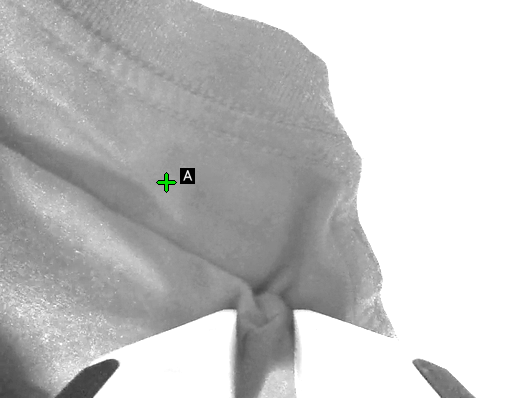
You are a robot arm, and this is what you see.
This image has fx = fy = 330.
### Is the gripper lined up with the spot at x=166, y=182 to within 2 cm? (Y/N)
N.

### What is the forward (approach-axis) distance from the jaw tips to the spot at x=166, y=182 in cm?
1.1 cm.

